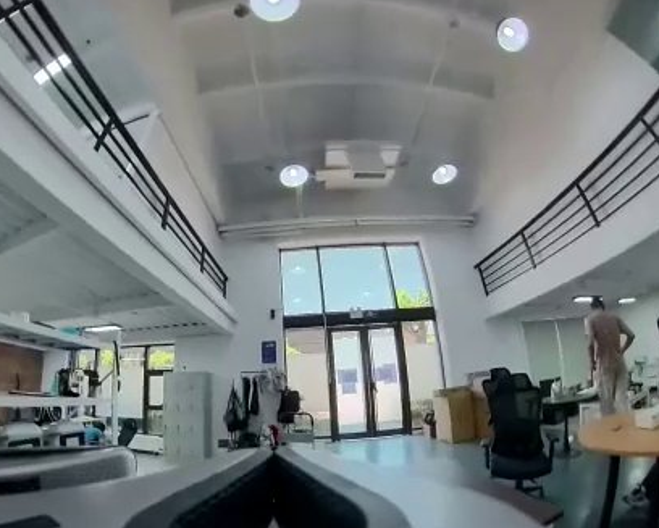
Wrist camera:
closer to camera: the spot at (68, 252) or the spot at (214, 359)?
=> the spot at (68, 252)
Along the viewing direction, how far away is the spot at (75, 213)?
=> 1.18 m
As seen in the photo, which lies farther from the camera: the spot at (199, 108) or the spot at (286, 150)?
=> the spot at (286, 150)
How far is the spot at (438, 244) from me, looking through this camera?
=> 6.49 m
